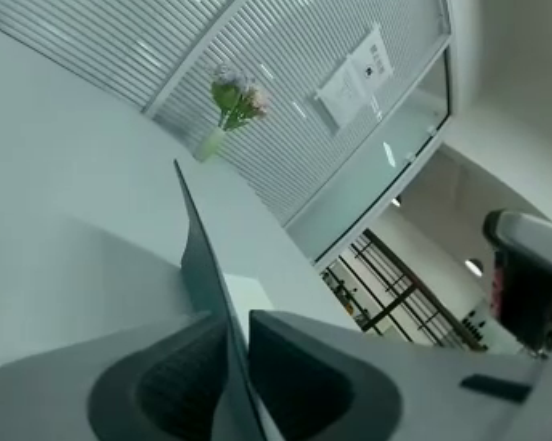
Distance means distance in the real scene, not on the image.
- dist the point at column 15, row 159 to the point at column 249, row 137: 88.0 centimeters
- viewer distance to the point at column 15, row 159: 17.1 centimeters
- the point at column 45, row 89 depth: 30.3 centimeters
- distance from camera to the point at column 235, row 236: 49.5 centimeters
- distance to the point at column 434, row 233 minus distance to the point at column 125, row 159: 435.7 centimeters
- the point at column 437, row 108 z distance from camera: 183.2 centimeters
